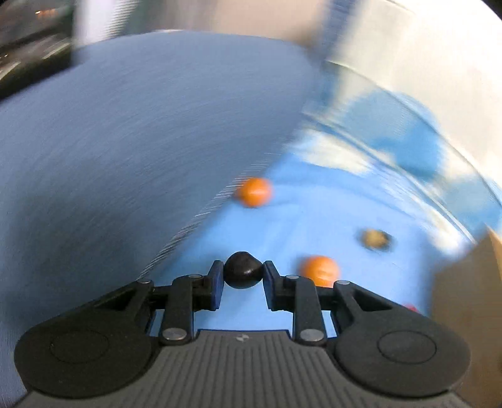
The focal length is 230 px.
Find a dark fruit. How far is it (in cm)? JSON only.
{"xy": [243, 273], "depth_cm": 14.3}
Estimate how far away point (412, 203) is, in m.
0.432
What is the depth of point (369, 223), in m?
0.346
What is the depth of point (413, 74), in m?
0.335
